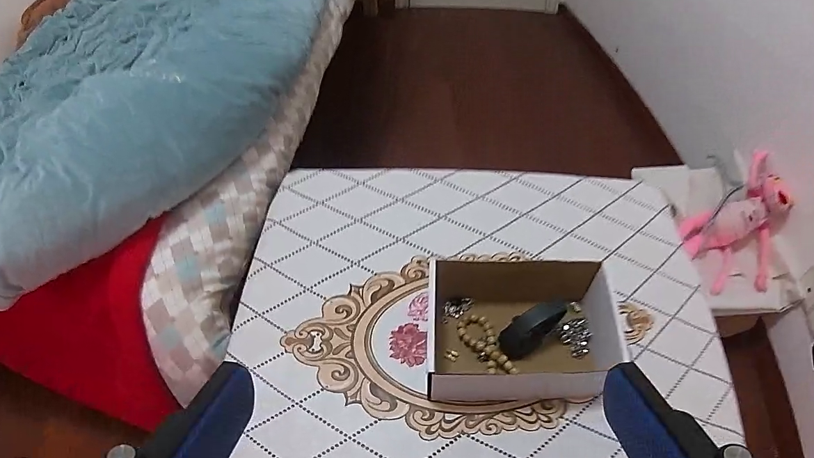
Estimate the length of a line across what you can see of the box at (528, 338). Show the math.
True size ~ 13.8 cm
Edge pixels: (528, 260), (528, 401)
Size in pixels = 401 - 260 = 141 px
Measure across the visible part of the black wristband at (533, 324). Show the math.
True size ~ 7.1 cm
Edge pixels: (505, 355), (554, 301)
Size in pixels = sqrt((554 - 505)**2 + (355 - 301)**2) = 73 px
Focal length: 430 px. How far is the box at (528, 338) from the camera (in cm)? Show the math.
Distance = focal length * true size / size in pixels = 430 * 13.8 / 141 = 42.1 cm
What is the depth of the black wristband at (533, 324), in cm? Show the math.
Distance = focal length * true size / size in pixels = 430 * 7.1 / 73 = 41.8 cm
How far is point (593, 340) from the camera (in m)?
0.412
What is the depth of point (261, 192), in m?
0.586
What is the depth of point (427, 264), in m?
0.492
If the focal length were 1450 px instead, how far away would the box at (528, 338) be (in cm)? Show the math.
Distance = focal length * true size / size in pixels = 1450 * 13.8 / 141 = 141.9 cm
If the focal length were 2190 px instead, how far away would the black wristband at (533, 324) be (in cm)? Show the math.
Distance = focal length * true size / size in pixels = 2190 * 7.1 / 73 = 213.0 cm
